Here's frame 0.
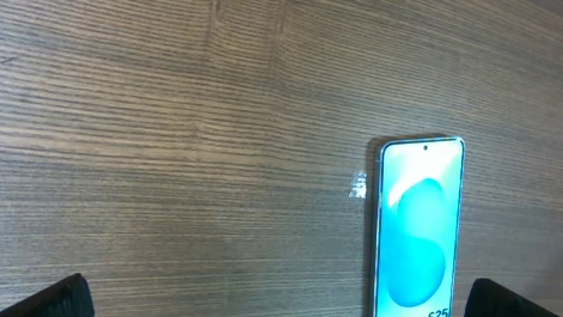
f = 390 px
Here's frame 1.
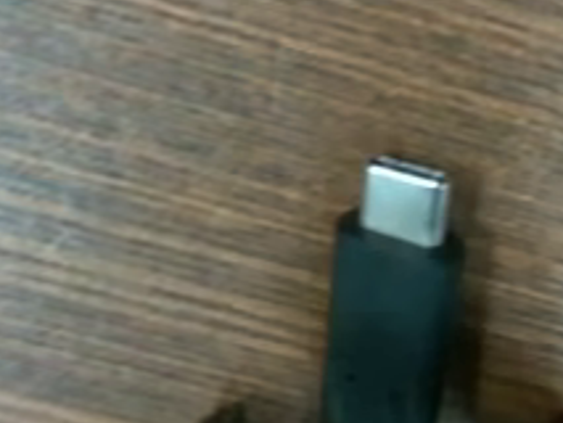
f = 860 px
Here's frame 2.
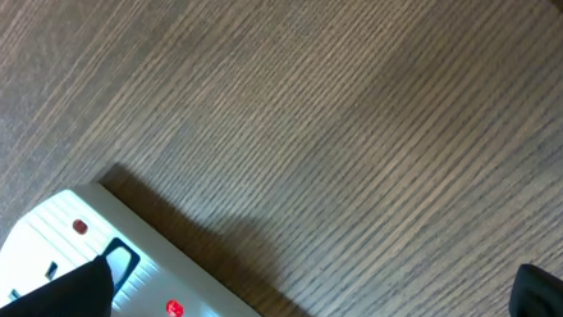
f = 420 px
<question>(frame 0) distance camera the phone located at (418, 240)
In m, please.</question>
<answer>0.266 metres</answer>
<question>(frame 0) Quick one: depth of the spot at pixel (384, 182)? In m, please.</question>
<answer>0.248 metres</answer>
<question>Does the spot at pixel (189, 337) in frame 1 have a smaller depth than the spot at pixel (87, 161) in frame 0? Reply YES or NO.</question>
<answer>YES</answer>
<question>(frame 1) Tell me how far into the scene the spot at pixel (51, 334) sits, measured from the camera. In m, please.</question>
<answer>0.094 metres</answer>
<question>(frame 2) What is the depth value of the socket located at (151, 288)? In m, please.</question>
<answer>0.168 metres</answer>
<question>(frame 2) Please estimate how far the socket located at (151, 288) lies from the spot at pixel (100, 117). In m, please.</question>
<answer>0.082 metres</answer>
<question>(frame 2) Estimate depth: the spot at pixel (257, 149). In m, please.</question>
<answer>0.169 metres</answer>
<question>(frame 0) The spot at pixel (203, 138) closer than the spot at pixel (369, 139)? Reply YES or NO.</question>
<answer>YES</answer>
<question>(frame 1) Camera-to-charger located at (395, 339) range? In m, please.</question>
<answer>0.083 metres</answer>
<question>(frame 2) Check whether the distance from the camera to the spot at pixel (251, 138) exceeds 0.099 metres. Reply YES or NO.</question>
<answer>YES</answer>
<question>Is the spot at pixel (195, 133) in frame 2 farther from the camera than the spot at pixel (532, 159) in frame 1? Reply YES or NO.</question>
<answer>YES</answer>
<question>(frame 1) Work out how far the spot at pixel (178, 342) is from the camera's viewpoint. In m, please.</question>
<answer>0.092 metres</answer>
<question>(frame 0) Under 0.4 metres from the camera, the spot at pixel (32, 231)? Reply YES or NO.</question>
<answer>YES</answer>
